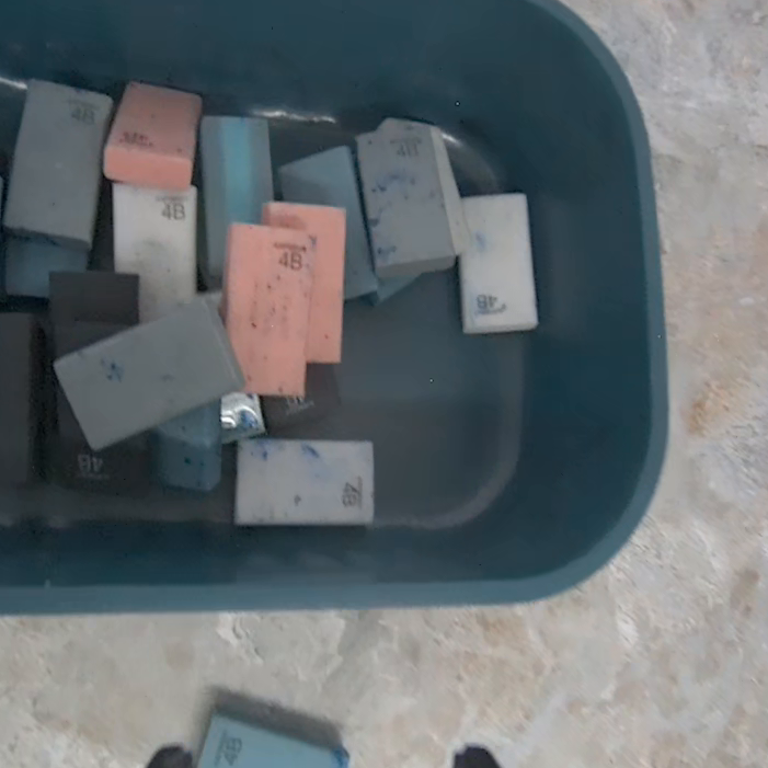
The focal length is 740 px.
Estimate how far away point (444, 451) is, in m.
0.252
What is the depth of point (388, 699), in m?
0.238
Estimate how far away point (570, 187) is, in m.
0.241
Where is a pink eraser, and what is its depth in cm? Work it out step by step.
Location: (148, 152)
Endpoints: (111, 129), (195, 144)
Size in pixels = sqrt((195 - 111)^2 + (144 - 129)^2) = 85 px
Actual size ≈ 2.5 cm
Depth = focal length * actual size / size in pixels = 740 * 2.5 / 85 = 21.8 cm
